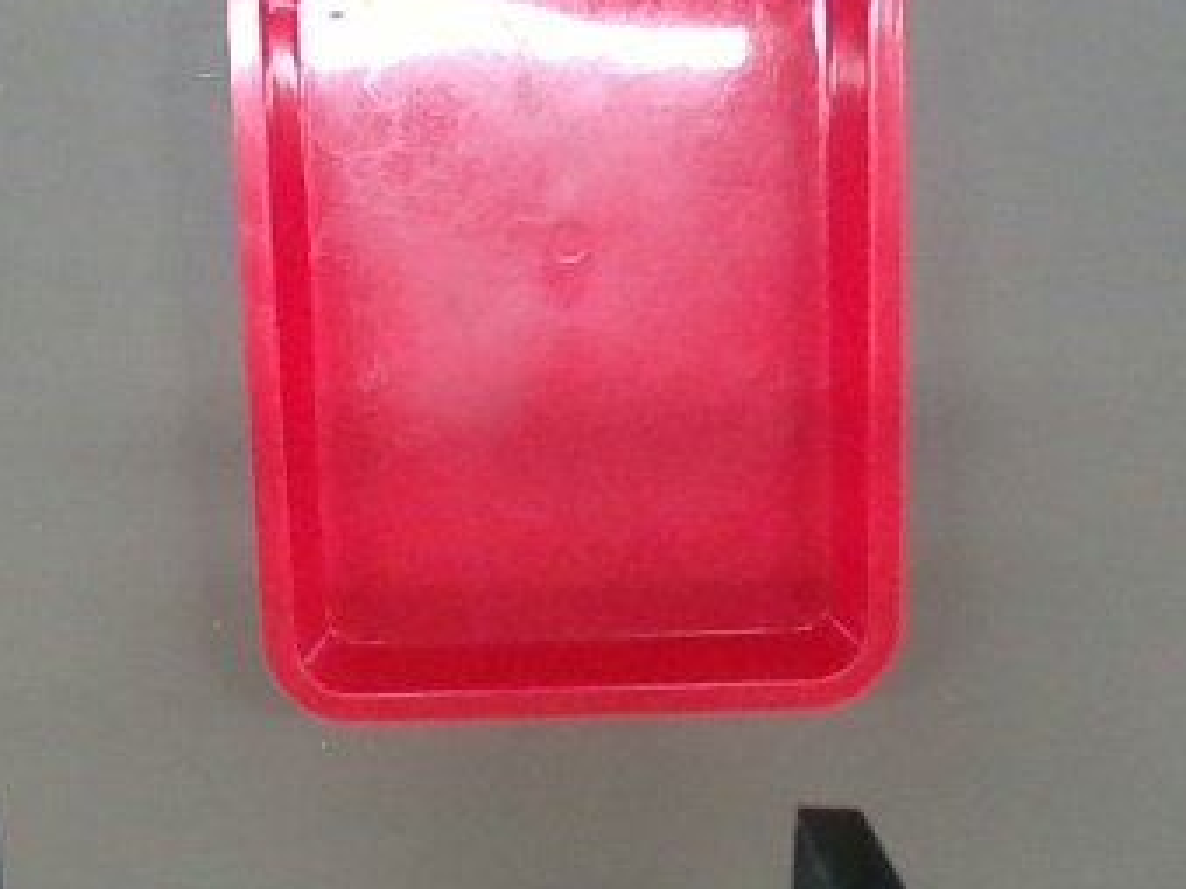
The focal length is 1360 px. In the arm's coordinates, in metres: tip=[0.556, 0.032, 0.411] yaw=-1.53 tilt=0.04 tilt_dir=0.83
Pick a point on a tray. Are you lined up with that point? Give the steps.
Tray: pixel (572, 141)
Spot straight below the gripper: (488, 394)
Gap right in the image ~ 0.036 m
Gap up in the image ~ 0.106 m
Image right, in the arm's axes = (cos(yaw), sin(yaw)) = (cos(-1.53), sin(-1.53)) = (0.041, -0.999)
Image up, in the arm's axes = (-sin(yaw), cos(yaw)) = (0.999, 0.041)
Move = gap right * image right + gap up * image up = 0.036 * (0.041, -0.999) + 0.106 * (0.999, 0.041) = (0.107, -0.032) m
New position = tip + move = (0.556, 0.032) + (0.107, -0.032) = (0.663, 0.000) m
Length of the move = sqrt(0.107**2 + (-0.032)**2) = 0.112 m
Lined up (within 0.02 m)? 0.112 >= 0.02, so no
